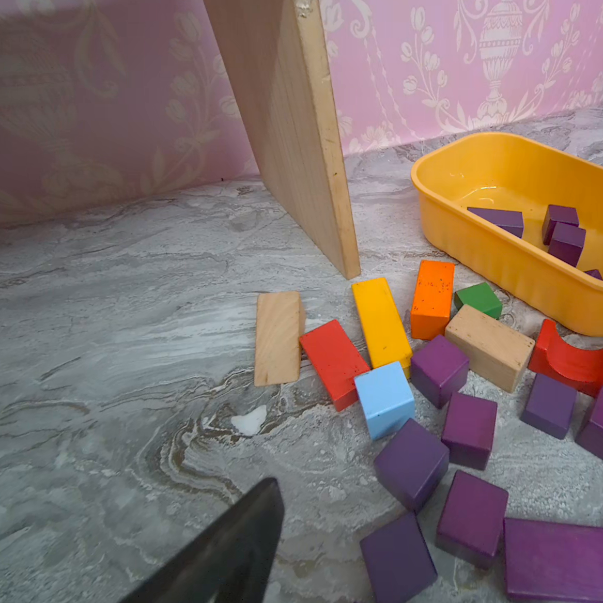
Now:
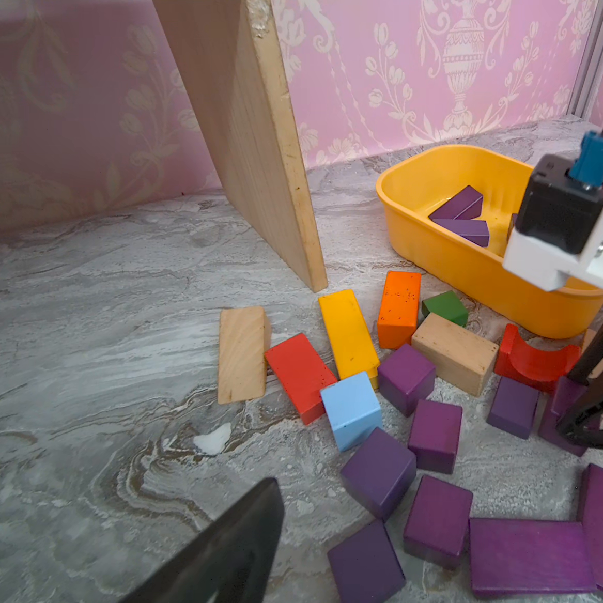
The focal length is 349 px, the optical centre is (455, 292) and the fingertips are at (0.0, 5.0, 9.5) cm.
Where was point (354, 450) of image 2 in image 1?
[386, 440]
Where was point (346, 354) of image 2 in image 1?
[379, 342]
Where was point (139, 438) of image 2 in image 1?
[180, 415]
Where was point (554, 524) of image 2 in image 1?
[593, 530]
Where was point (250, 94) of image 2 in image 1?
[291, 76]
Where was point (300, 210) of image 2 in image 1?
[337, 195]
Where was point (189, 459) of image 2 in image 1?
[227, 438]
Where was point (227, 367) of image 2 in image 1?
[263, 350]
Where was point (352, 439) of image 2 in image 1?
[384, 428]
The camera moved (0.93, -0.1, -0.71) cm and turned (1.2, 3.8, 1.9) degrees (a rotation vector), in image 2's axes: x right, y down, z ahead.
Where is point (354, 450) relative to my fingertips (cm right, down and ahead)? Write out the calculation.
Match in image 1: (386, 440)
Lens distortion: small
With the camera's turn undone = (386, 440) rotated by (-1.2, -3.8, -1.9) degrees = (366, 454)
Parallax in x = 366 - 354 = 12 px
Pixels from centre = 366 - 455 = -89 px
Depth = (focal length * move right - pixels from centre * move ahead) / parallax = (349 * 0.93 - (-89) * (-0.71)) / 12 = (324.57 - 63.19) / 12 = 261.38 / 12 = 21.8 cm
Right of the camera: about -6.3 cm
Down from the camera: about 9.3 cm
From the fingertips = (right, down, depth) - fingertips = (-6.3, 9.3, 21.8) - (0.0, 5.0, 9.5) = (-6.3, 4.3, 12.3) cm
Would the fingertips close on that exact spot? no
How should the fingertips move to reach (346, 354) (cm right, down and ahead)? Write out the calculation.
Match in image 1: (379, 342)
Lens distortion: small
With the camera's turn undone = (379, 342) rotated by (-1.2, -3.8, -1.9) degrees = (356, 353)
Parallax in x = 356 - 346 = 10 px
Pixels from centre = 356 - 455 = -99 px
Depth = (focal length * move right - pixels from centre * move ahead) / parallax = (349 * 0.93 - (-99) * (-0.71)) / 10 = (324.57 - 70.29) / 10 = 254.28 / 10 = 25.4 cm
Right of the camera: about -7.9 cm
Down from the camera: about 4.2 cm
From the fingertips = (right, down, depth) - fingertips = (-7.9, 4.2, 25.4) - (0.0, 5.0, 9.5) = (-7.9, -0.8, 15.9) cm
Would the fingertips close on that exact spot? no
